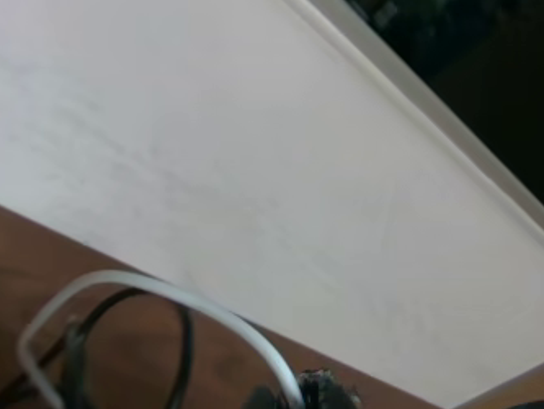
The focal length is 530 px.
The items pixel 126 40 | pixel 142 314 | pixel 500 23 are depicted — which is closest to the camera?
pixel 126 40

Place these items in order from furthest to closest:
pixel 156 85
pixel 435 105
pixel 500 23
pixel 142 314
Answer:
pixel 500 23 > pixel 142 314 > pixel 435 105 > pixel 156 85

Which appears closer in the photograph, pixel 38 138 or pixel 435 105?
pixel 38 138

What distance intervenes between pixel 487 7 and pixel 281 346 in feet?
2.207

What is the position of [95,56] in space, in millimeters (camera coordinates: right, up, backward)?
(-150, 126, -465)

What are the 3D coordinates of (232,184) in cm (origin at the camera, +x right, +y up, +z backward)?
(-4.1, 2.1, -57.0)

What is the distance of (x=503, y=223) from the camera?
2.085ft

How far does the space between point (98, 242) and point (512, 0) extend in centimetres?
77.7

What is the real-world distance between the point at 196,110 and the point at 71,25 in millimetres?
126

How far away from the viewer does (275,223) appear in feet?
2.008

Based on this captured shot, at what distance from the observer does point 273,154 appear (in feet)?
1.791

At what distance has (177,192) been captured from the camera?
1.878ft

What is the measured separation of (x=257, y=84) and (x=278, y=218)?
6.81 inches

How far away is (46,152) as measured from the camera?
52.7cm

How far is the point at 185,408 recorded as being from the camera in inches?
22.59

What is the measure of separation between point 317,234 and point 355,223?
0.153 ft

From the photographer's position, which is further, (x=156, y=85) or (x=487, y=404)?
(x=487, y=404)

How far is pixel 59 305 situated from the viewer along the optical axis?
0.522m

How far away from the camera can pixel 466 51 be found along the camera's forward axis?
0.953 meters

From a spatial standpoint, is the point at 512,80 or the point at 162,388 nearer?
the point at 162,388

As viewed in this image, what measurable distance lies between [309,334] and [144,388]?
0.293m

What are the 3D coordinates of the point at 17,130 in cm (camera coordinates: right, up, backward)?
(-23.7, 6.9, -50.8)

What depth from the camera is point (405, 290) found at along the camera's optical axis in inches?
28.22
